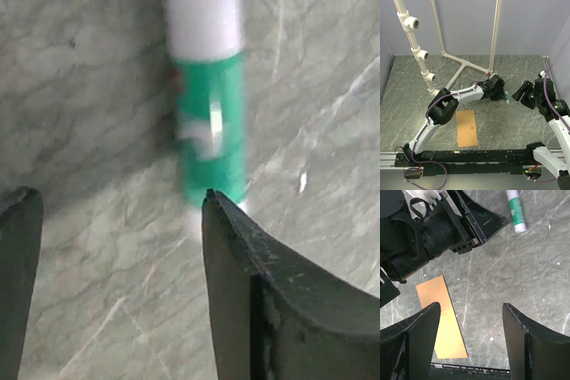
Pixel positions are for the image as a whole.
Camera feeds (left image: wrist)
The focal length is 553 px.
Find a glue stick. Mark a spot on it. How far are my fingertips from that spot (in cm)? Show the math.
Where the fingertips would meet: at (120, 198), depth ≈ 14.9 cm
Glue stick: at (205, 106), depth ≈ 15.6 cm
Forward = object depth - fingertip depth = 15.6 - 14.9 = 0.7 cm
Right of the fingertips ≈ 2.4 cm
Down from the fingertips ≈ -2.5 cm
Total distance = √(forward² + right² + down²) = √(0.7² + 2.4² + (-2.5)²) = 3.5 cm
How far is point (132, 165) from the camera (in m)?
0.168
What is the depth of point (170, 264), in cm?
19.0
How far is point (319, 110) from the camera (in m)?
0.206
